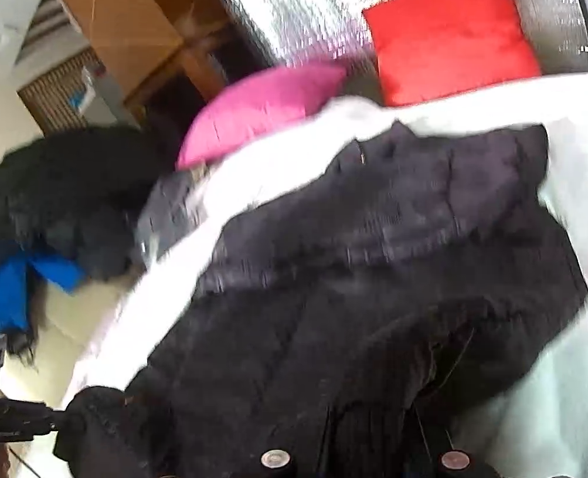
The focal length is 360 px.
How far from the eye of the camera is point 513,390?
0.188m

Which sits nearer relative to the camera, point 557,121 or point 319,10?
point 557,121

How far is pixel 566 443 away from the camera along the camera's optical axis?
0.139 meters

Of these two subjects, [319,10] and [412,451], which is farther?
[319,10]

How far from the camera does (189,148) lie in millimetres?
878

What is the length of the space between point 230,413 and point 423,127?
53.0 cm

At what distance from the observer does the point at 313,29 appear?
0.998 m

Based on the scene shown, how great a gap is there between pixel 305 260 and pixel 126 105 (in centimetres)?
116.3

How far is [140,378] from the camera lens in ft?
1.471

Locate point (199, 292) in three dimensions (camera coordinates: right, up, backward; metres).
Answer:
(-0.144, -0.076, -0.528)

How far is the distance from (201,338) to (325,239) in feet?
0.653

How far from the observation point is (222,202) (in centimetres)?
87.5

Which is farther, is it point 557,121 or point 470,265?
point 557,121

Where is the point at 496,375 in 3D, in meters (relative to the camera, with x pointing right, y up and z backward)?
(0.126, -0.084, -0.189)

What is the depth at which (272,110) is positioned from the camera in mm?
725

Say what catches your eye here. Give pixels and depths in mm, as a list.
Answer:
- pink pillow (266, 107): 731 mm
- red pillow (451, 34): 709 mm

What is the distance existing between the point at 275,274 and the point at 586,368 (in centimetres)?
34.9

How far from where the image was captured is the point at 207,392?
0.347 meters
